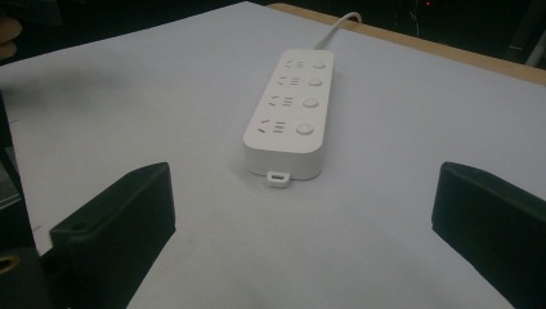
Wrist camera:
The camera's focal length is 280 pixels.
Give a pixel on the power strip, and its distance along the optical axis in centimetres. Answer in JSON. -> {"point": [289, 116], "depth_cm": 26}
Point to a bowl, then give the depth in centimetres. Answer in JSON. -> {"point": null, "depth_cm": null}
